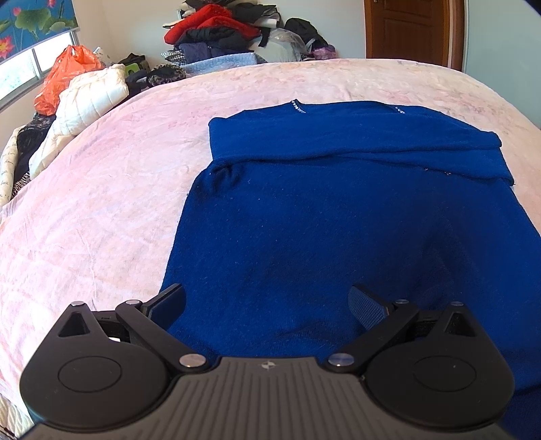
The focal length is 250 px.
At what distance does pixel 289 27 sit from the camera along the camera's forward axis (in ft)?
5.637

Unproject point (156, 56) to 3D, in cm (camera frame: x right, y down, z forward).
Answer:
(-120.4, -183.3, 210.8)

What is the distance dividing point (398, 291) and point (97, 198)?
0.397m

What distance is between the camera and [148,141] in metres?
0.417

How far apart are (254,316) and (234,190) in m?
0.148

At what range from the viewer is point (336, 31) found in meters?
1.787

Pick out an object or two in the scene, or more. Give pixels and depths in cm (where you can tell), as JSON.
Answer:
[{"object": "collar", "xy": [297, 106], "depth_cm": 40.3}, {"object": "white quilted jacket", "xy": [84, 108], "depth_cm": 61.8}, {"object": "bed", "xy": [101, 202], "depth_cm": 31.1}, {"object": "blue sweater", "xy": [338, 219], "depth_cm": 22.3}, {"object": "orange bag", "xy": [64, 77]}]

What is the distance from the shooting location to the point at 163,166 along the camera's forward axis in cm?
34.5

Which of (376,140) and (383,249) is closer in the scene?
(383,249)

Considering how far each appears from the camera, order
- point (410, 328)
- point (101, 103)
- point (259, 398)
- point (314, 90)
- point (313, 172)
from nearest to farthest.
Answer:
point (259, 398), point (410, 328), point (313, 172), point (314, 90), point (101, 103)

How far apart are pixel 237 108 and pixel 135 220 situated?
299 millimetres

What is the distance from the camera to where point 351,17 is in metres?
1.648

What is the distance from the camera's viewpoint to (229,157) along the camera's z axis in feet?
0.948

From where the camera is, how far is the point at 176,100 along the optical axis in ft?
1.865

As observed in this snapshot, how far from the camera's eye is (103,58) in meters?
1.607

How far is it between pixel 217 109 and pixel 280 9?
7.011 ft

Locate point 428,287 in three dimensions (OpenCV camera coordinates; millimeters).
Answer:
(121, 47, 159)

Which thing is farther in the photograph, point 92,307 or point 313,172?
point 313,172
